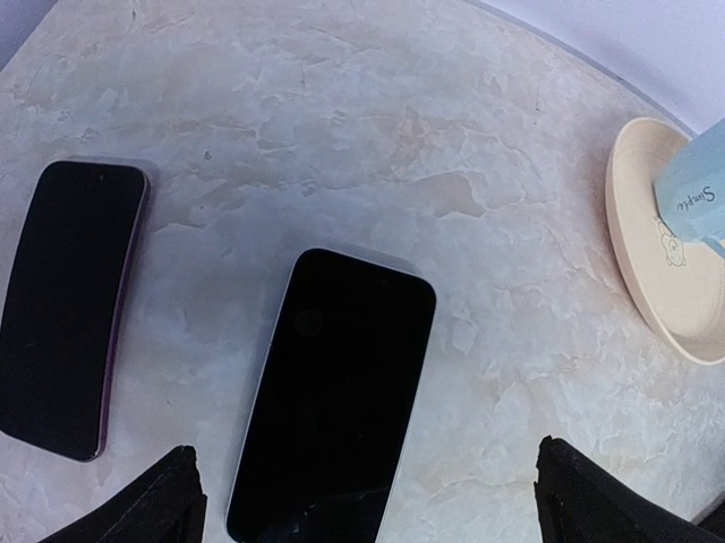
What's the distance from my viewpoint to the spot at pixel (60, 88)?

187mm

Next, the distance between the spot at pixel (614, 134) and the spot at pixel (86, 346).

384mm

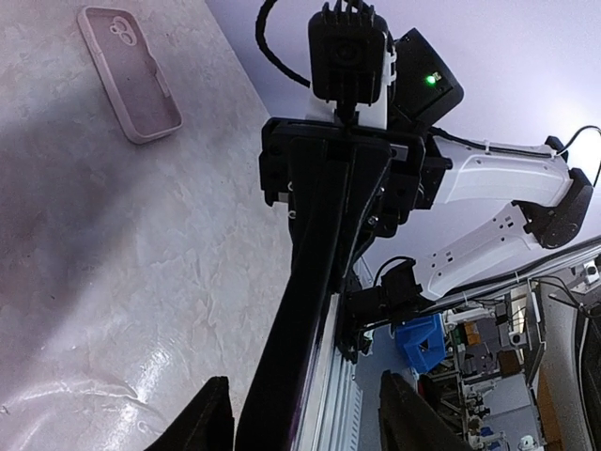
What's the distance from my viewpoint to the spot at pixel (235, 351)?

289mm

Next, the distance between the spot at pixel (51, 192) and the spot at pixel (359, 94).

197mm

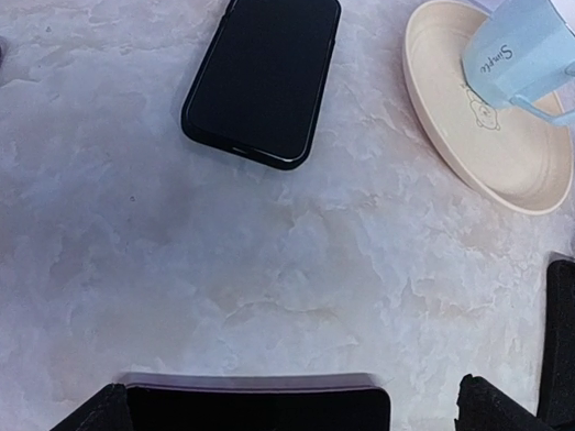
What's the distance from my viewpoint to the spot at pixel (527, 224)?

282mm

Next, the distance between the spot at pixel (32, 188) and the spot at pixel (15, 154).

24mm

